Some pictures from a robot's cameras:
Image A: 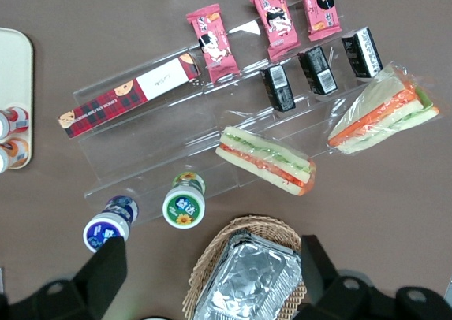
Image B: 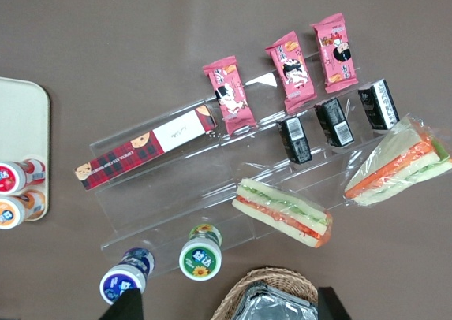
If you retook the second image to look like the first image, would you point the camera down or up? down
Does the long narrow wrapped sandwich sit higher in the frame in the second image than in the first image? no
